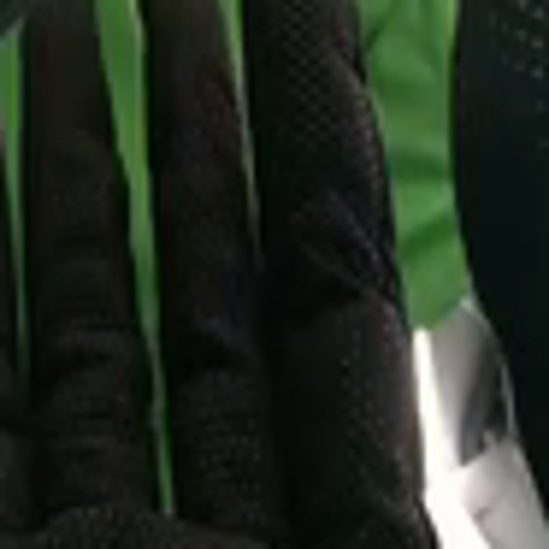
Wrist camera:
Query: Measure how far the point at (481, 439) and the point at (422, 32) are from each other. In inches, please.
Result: 66.6 in.
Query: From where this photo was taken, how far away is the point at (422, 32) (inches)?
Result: 53.9 in.
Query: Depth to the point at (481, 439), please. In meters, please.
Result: 2.849 m.
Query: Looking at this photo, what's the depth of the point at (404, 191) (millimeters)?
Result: 1396 mm.
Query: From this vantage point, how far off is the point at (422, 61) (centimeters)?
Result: 137.4 cm.
